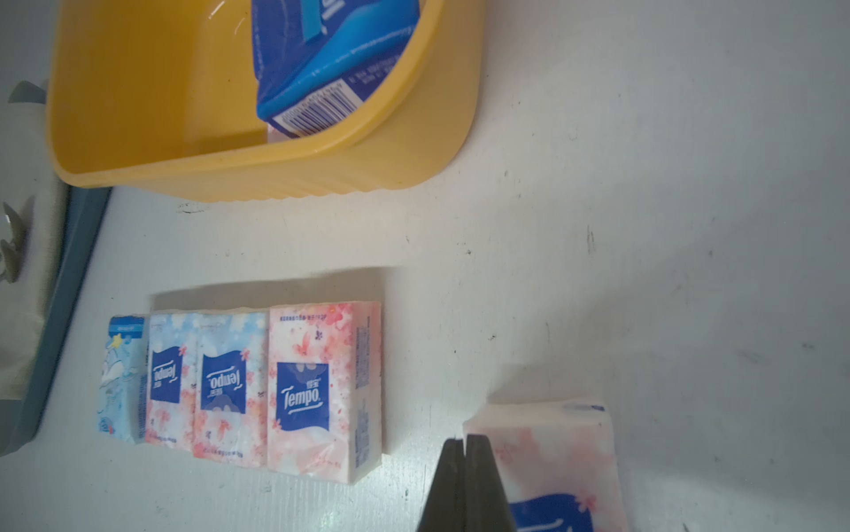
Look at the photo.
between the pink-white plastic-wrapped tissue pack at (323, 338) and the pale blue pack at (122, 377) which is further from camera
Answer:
the pale blue pack
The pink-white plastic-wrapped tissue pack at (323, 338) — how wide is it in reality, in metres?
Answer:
around 0.053 m
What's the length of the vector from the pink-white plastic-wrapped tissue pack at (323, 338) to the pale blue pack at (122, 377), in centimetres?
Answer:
around 15.7 cm
